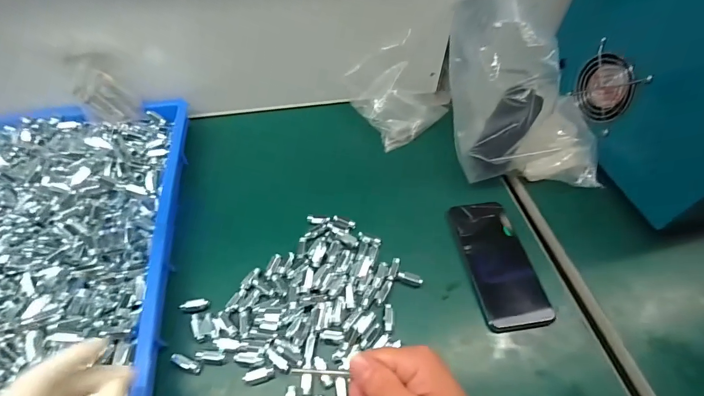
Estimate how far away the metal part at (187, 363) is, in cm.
33.6
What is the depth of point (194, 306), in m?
0.371
